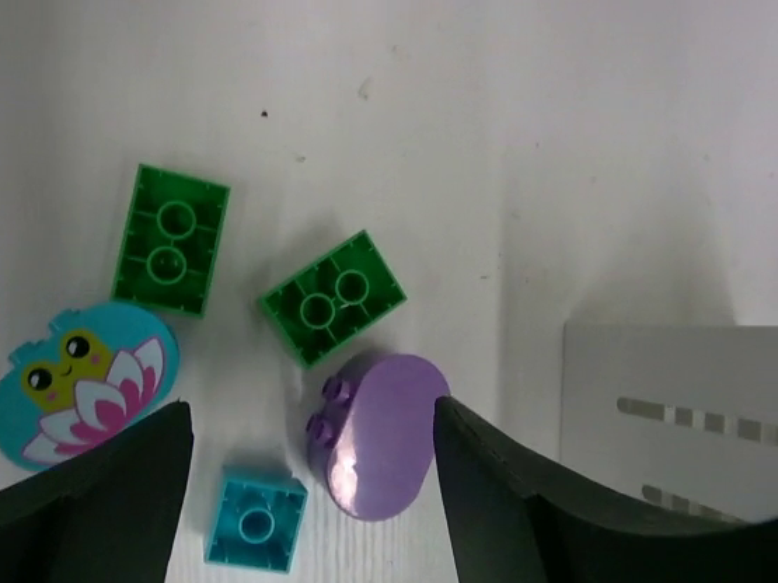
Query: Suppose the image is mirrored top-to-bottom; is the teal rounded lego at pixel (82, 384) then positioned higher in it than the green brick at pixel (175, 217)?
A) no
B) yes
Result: B
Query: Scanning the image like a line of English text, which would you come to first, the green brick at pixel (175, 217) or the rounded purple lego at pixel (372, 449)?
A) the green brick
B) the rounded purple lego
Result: A
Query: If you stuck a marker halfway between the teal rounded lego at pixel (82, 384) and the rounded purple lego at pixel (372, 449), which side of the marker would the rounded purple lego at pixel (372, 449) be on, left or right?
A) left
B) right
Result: B
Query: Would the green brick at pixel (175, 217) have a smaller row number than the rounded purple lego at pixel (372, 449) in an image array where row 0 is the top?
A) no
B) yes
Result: B
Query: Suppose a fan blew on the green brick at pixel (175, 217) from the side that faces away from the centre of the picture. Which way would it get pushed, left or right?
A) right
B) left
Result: A
